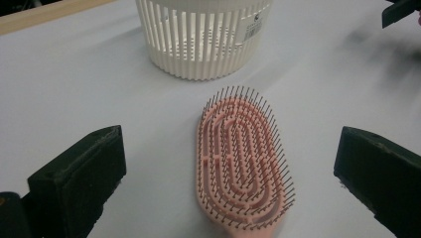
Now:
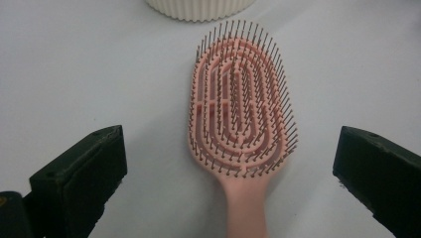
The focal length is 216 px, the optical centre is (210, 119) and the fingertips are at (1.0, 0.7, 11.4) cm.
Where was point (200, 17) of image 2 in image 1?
[201, 76]
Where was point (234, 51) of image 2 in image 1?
[234, 110]
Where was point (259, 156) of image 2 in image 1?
[262, 208]
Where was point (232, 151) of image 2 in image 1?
[238, 204]
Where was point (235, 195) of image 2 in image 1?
out of view
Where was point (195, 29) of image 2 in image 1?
[196, 87]
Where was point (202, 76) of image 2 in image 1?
[207, 132]
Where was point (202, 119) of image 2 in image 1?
[209, 173]
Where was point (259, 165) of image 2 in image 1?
[262, 216]
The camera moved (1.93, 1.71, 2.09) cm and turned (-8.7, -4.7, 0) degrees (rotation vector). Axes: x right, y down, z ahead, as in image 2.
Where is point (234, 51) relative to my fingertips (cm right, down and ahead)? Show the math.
In image 1: (234, 110)
Lens distortion: small
Corrected for the turn = (234, 110) rotated by (8.7, 4.7, 0) degrees = (253, 76)
Shift in y = 76 - 51 = 25 px
Pixels from centre = 76 - 119 = -43 px
Depth = (focal length * move down - pixels from centre * move ahead) / shift = (216 * 1.71 - (-43) * 2.09) / 25 = (369.36 - (-89.87)) / 25 = 459.23 / 25 = 18.4 cm
Right of the camera = (x - centre x) * depth / focal length = (234 - 210) * 18.4 / 216 = 2.0 cm
Down from the camera = (y - centre y) * depth / focal length = (51 - 119) * 18.4 / 216 = -5.8 cm
Offset = (right, down, depth) - fingertips = (2.0, -5.8, 18.4) - (1.0, 0.7, 11.4) = (1.0, -6.5, 7.0) cm
Would the fingertips close on that exact spot? no
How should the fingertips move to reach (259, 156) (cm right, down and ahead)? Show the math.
In image 1: (262, 208)
Lens distortion: small
Corrected for the turn = (262, 208) rotated by (8.7, 4.7, 0) degrees = (278, 173)
Shift in x = 278 - 259 = 19 px
Pixels from centre = 278 - 210 = 68 px
Depth = (focal length * move right - pixels from centre * move ahead) / shift = (216 * 1.93 - 68 * 2.09) / 19 = (416.88 - 142.12) / 19 = 274.76 / 19 = 14.5 cm
Right of the camera = (x - centre x) * depth / focal length = (259 - 210) * 14.5 / 216 = 3.3 cm
Down from the camera = (y - centre y) * depth / focal length = (156 - 119) * 14.5 / 216 = 2.5 cm
Offset = (right, down, depth) - fingertips = (3.3, 2.5, 14.5) - (1.0, 0.7, 11.4) = (2.3, 1.8, 3.1) cm
Would the fingertips close on that exact spot? no
